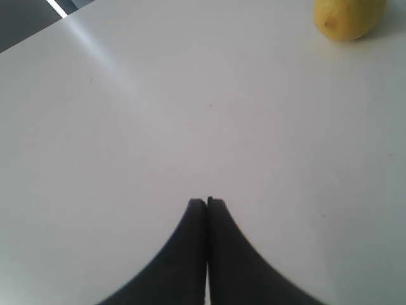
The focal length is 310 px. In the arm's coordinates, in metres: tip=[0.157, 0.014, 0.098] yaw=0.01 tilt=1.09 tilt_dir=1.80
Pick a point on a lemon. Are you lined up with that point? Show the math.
Lemon: pixel (349, 18)
Where the gripper would land if lowered vertically: (270, 288)
Offset right in the image: about 0.100 m
Offset up in the image: about 0.188 m
Image right, in the arm's axes = (cos(yaw), sin(yaw)) = (cos(0.01), sin(0.01)) = (1.000, 0.010)
Image up, in the arm's axes = (-sin(yaw), cos(yaw)) = (-0.010, 1.000)
Move = offset right * image right + offset up * image up = 0.100 * (1.000, 0.010) + 0.188 * (-0.010, 1.000) = (0.098, 0.189) m
Goal = tip + move = (0.157, 0.014) + (0.098, 0.189) = (0.255, 0.203) m
Length of the move = sqrt(0.098^2 + 0.189^2) = 0.213 m
Lined up (within 0.02 m)? 0.213 >= 0.02, so no
